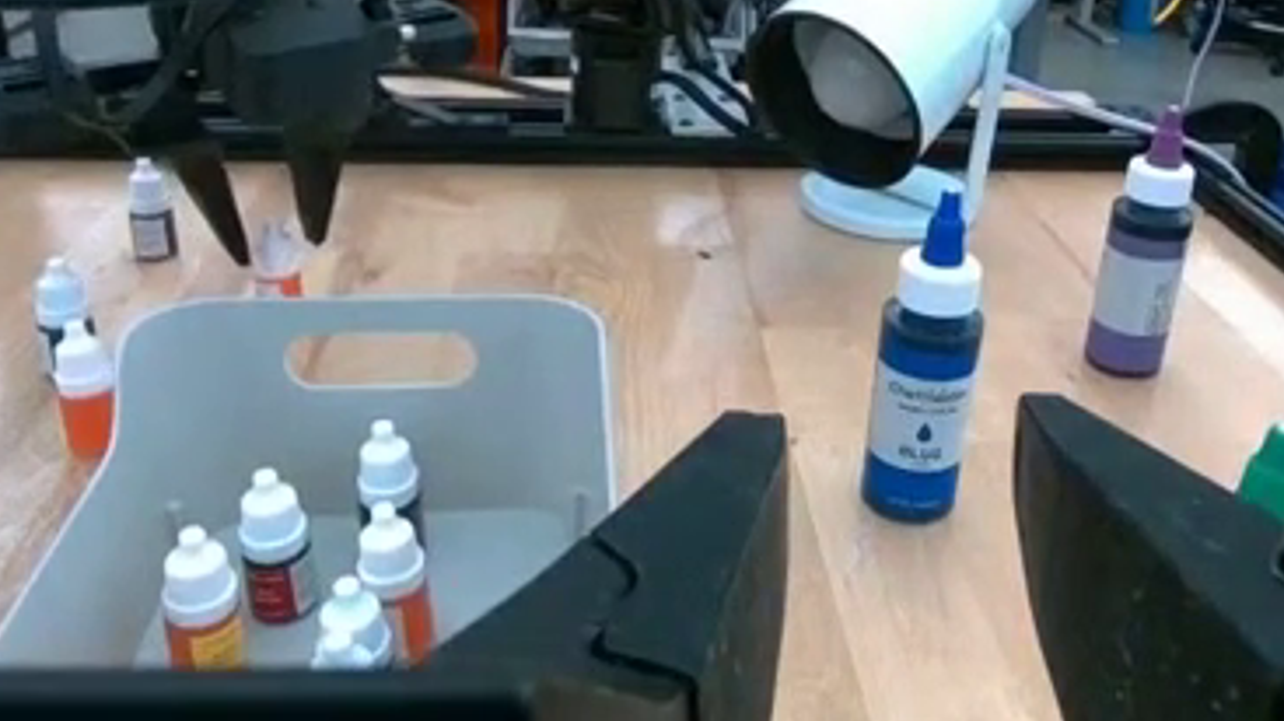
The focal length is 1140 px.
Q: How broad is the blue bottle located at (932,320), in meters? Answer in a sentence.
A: To grasp the blue bottle located at (932,320), the gripper must open about 0.031 m.
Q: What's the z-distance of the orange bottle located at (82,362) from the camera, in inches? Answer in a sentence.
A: Relative to the camera, the orange bottle located at (82,362) sits at a depth of 14.7 in.
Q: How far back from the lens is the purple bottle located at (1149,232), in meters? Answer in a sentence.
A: The purple bottle located at (1149,232) appears at a camera distance of 0.455 m.
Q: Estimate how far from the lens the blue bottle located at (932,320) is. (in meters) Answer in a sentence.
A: The range from the camera to the blue bottle located at (932,320) is 0.355 m.
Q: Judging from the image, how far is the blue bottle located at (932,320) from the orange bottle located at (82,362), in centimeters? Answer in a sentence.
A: In the real scene, the blue bottle located at (932,320) and the orange bottle located at (82,362) are separated by 28.0 cm, point to point.
